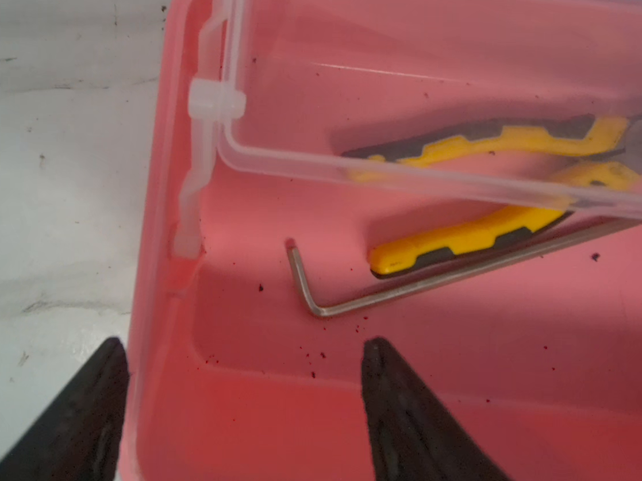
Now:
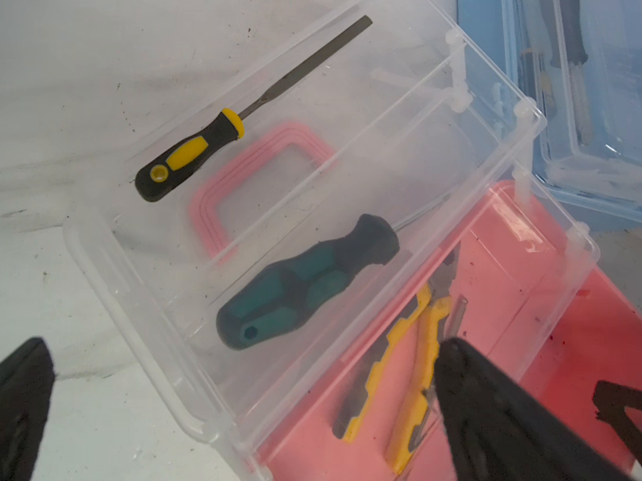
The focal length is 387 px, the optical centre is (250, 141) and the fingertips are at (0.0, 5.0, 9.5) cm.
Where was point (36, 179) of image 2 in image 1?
[30, 12]
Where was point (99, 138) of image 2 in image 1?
out of view
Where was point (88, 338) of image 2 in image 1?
[102, 256]
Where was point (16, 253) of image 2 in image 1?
[2, 122]
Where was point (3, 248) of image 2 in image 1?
out of view
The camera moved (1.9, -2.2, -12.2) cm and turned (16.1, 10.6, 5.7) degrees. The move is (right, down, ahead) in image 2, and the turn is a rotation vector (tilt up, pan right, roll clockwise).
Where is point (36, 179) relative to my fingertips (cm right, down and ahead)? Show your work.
In image 1: (30, 12)
Lens distortion: small
Without the rotation = (30, 12) rotated by (-16.1, -10.6, -5.7) degrees = (-71, 144)
Disparity in x = -71 - 36 = -107 px
Pixels from centre = -71 - 250 = -321 px
Depth = (focal length · move right - pixels from centre · move ahead) / disparity = (387 · 1.9 - (-321) · (-12.2)) / (-107) = (735.3 - 3916.2) / (-107) = -3180.9 / (-107) = 29.7 cm
Right of the camera ≈ -16.5 cm
Down from the camera ≈ 2.7 cm
From the fingertips = (right, down, depth) - fingertips = (-16.5, 2.7, 29.7) - (0.0, 5.0, 9.5) = (-16.5, -2.3, 20.2) cm
Between the fingers? no
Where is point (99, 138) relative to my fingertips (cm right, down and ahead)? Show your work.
In image 1: out of view, so can't triangulate
Depth by eye ≈ 31.1 cm
Right of the camera = (x - centre x) · depth / focal length = (99 - 250) · 31.1 / 387 = -12.1 cm
Down from the camera = (y - centre y) · depth / focal length = (138 - 141) · 31.1 / 387 = -0.2 cm
From the fingertips = (right, down, depth) - fingertips = (-12.1, -0.2, 31.1) - (0.0, 5.0, 9.5) = (-12.1, -5.2, 21.6) cm
Between the fingers? no
